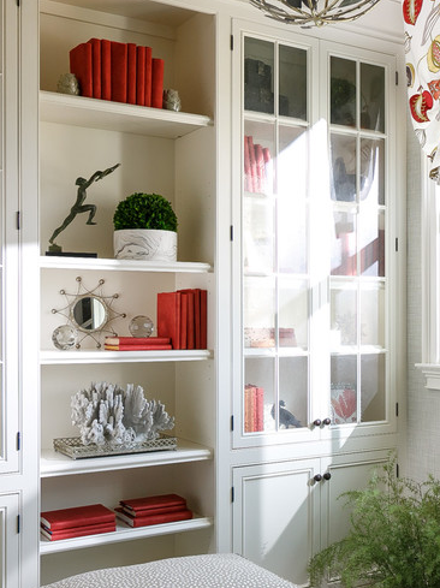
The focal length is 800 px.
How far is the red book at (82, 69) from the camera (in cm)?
295.1
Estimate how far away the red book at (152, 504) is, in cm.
311.5
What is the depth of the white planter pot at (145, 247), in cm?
297.7
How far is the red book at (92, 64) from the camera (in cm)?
293.4
